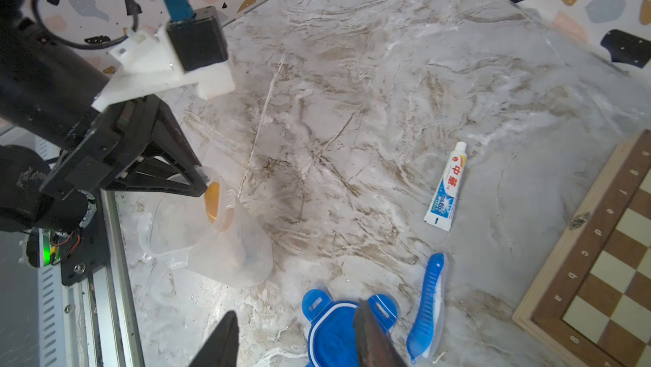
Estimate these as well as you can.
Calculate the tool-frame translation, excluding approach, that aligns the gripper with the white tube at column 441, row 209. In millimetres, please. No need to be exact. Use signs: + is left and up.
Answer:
-172, -75
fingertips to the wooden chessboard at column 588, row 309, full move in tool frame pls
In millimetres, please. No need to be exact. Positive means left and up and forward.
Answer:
-258, -107, 91
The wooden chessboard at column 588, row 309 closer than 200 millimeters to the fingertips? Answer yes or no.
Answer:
no
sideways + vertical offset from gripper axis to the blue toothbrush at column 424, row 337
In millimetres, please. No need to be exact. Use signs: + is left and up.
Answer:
-127, -155
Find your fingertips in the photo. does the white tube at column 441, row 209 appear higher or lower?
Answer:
higher
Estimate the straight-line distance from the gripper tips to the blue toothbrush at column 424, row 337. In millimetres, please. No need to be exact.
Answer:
223
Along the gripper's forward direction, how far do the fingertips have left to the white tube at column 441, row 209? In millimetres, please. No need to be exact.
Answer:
193
